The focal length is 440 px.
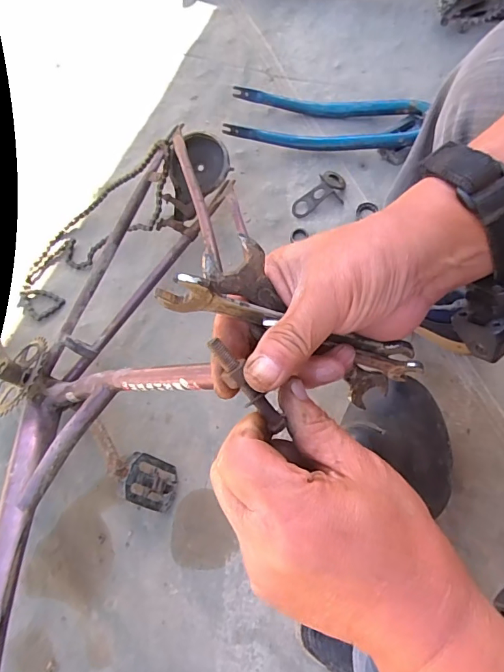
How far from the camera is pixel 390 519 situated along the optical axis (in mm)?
187

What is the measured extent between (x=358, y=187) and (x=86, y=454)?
0.650 m

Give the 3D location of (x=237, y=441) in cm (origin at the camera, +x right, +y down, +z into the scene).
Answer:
(-0.7, 4.9, 20.5)

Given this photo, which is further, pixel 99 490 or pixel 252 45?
pixel 252 45

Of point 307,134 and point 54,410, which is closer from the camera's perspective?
point 54,410

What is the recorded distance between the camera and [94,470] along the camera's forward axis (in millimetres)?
710

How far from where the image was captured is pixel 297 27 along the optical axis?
953 millimetres

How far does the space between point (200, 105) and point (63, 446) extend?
0.709 m

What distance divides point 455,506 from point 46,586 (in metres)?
0.596

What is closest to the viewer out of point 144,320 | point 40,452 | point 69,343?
point 40,452

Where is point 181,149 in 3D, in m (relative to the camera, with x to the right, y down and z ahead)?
(-0.104, -0.273, 0.652)

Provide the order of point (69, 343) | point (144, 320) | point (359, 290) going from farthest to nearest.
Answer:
point (144, 320)
point (69, 343)
point (359, 290)

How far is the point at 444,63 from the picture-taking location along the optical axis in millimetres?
878

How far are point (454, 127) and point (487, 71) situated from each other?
0.127 feet

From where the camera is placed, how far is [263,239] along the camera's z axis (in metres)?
0.818

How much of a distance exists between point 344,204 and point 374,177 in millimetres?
73

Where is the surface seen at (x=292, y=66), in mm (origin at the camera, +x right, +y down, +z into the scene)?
(87, -575, 948)

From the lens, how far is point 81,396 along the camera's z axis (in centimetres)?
60.7

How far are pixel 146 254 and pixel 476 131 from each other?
0.611 metres

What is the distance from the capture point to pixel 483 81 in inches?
11.99

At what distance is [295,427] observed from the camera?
0.734 feet

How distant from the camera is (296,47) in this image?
3.103 feet

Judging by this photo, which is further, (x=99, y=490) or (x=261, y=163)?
(x=261, y=163)
